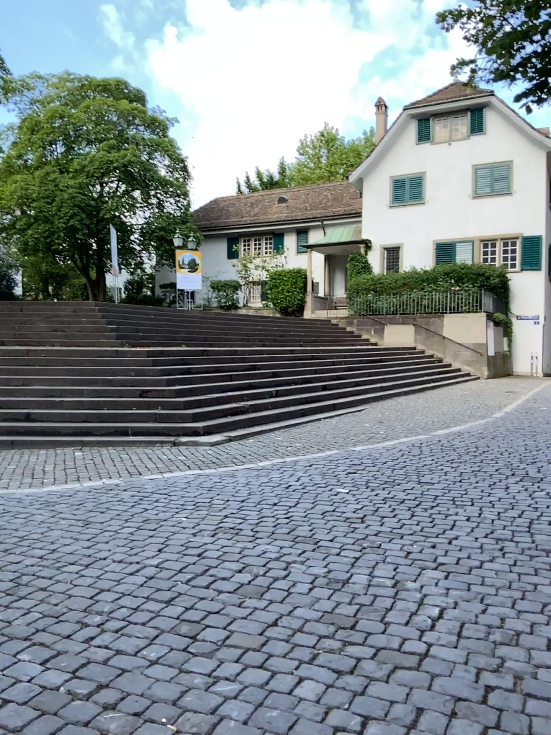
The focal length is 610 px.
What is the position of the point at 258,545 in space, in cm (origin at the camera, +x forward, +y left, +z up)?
(422, 13, -125)

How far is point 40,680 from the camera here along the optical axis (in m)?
2.55

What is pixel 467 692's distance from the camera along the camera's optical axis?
2434 millimetres

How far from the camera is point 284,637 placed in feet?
9.46

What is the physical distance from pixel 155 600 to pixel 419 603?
142 cm

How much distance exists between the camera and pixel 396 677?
2543mm

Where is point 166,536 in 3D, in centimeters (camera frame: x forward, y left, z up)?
(443, 80, -125)

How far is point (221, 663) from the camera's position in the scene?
8.73ft

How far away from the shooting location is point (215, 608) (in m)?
3.19

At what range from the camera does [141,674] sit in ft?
8.48

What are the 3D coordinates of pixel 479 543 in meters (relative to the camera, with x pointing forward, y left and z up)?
(4.12, -1.37, -1.20)

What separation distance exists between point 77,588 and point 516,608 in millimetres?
2400

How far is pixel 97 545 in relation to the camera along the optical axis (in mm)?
4234

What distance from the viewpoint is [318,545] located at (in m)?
4.20
